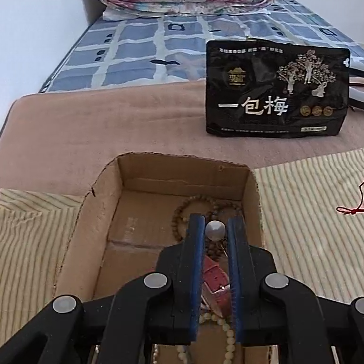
Between the cardboard box at (98, 210) and the red strap at (216, 282), the one more in the foreground is the red strap.
distance from the cardboard box at (98, 210) to the red strap at (216, 282) is roughly 15.5 cm
From the image, the width of the black snack bag at (276, 94) is estimated at 15.0 cm.
